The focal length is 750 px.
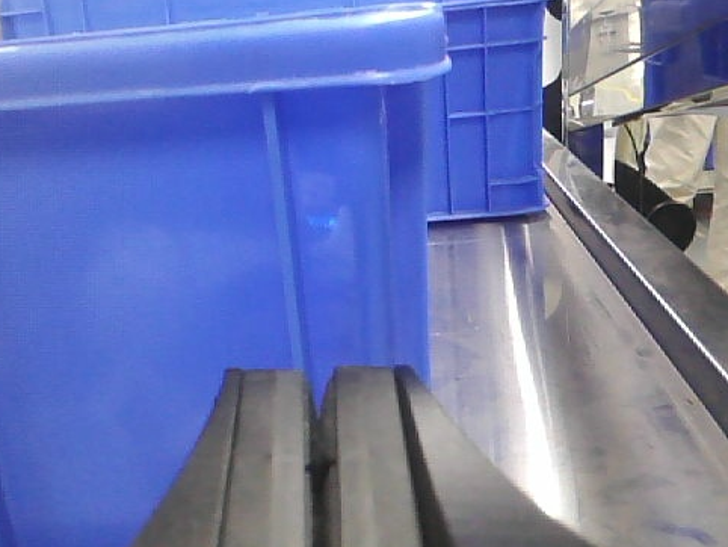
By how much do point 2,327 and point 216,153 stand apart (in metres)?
0.083

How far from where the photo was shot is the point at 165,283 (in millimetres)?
199

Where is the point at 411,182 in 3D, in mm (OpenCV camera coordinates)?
(12, -24, 194)

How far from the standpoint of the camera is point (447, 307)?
1.474 ft

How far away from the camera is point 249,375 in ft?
0.354

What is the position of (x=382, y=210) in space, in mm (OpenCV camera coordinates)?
(5, -16, 188)

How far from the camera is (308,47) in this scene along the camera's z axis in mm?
165

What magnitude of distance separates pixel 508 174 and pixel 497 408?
28.9 centimetres

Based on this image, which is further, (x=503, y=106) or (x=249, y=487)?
(x=503, y=106)

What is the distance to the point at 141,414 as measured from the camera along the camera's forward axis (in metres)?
0.215

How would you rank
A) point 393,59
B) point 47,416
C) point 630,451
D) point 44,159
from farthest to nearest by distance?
point 630,451
point 47,416
point 44,159
point 393,59

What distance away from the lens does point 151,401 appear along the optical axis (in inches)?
8.40

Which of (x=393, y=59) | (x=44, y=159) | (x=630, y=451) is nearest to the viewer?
(x=393, y=59)

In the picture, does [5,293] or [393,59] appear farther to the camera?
[5,293]

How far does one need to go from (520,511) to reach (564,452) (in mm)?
236

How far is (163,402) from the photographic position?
213 mm

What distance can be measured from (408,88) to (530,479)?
0.169 m

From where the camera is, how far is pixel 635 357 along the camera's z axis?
37.2 cm

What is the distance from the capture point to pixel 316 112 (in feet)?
0.577

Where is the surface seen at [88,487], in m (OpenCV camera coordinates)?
(-0.083, 0.064, 0.225)

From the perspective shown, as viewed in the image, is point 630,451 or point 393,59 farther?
point 630,451

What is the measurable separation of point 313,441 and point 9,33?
0.573m
